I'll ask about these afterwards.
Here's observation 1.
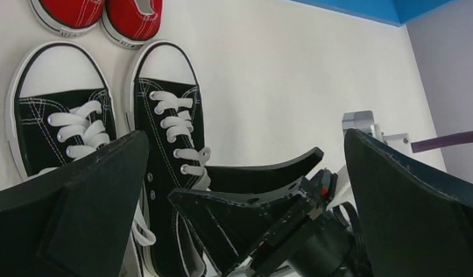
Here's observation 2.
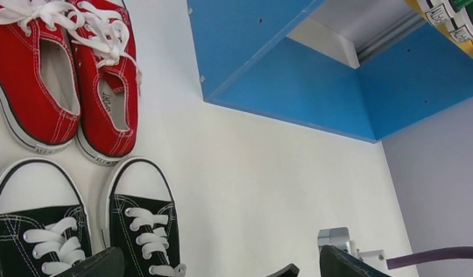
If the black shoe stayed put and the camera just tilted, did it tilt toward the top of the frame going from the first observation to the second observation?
yes

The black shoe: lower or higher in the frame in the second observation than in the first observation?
lower

